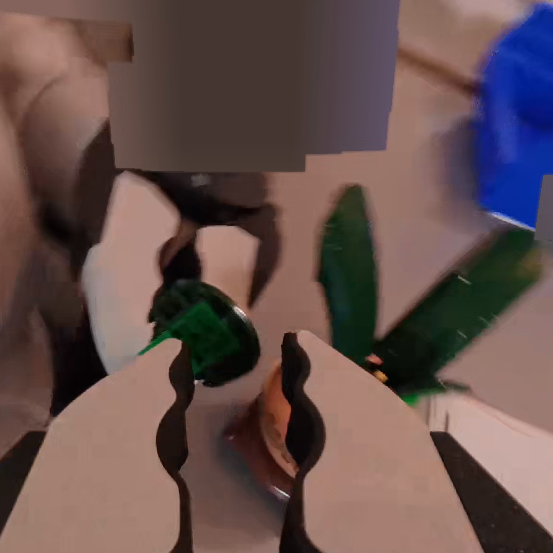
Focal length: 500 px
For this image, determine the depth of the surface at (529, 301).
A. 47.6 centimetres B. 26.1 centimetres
A
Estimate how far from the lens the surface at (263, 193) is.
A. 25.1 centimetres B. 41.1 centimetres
A
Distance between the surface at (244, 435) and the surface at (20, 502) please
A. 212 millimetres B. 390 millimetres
A
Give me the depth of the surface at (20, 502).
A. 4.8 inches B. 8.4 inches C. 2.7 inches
C
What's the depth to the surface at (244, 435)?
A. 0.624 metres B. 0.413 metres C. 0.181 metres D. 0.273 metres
D
